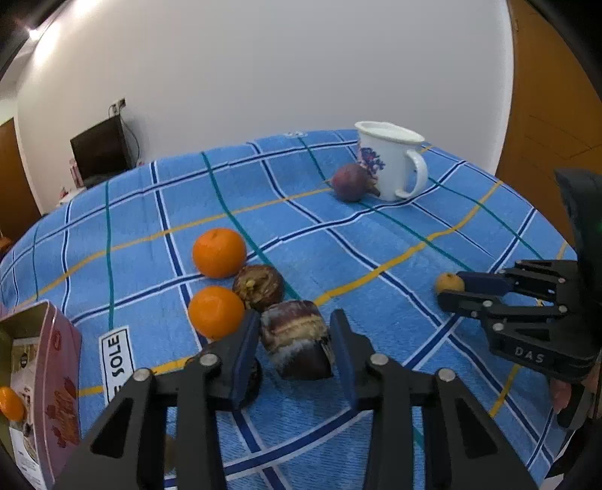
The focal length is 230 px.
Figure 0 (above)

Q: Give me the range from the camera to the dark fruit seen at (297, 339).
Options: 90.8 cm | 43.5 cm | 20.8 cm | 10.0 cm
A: 10.0 cm
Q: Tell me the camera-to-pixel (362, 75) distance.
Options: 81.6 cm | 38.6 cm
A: 81.6 cm
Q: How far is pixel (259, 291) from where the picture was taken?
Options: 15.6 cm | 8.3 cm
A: 15.6 cm
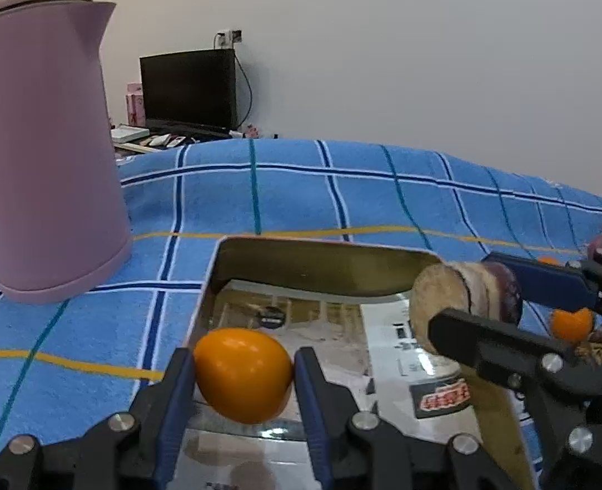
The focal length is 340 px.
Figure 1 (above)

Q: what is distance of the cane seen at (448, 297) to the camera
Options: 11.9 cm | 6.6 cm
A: 11.9 cm
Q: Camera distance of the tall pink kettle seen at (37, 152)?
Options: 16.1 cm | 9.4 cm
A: 16.1 cm
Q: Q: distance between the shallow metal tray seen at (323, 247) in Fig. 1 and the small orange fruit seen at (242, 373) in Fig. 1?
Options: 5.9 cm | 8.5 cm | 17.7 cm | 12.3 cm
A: 12.3 cm
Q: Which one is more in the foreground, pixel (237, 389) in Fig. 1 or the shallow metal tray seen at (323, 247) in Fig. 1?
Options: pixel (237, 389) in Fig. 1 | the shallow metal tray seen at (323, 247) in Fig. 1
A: pixel (237, 389) in Fig. 1
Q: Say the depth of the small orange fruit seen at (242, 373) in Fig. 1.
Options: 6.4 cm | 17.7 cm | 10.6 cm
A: 10.6 cm
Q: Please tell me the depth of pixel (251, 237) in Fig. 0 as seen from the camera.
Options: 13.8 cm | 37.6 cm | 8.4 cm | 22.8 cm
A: 22.8 cm
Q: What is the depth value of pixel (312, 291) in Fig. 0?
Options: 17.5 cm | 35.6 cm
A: 17.5 cm
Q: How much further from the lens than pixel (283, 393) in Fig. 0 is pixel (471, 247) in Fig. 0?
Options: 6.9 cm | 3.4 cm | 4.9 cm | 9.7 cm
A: 9.7 cm
